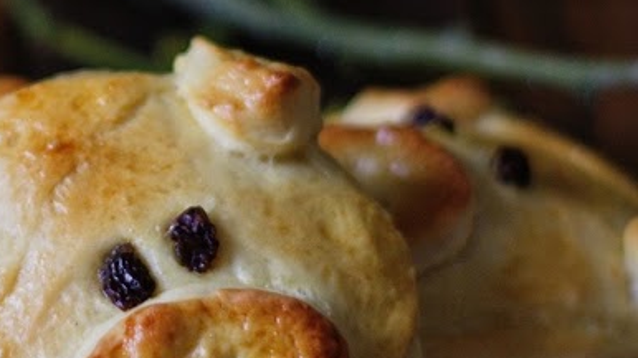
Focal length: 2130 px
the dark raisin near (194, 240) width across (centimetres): 0.7
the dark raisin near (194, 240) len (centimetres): 1.0
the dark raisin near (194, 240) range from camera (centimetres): 33.2
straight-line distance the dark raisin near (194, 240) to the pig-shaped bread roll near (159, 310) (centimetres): 1.6
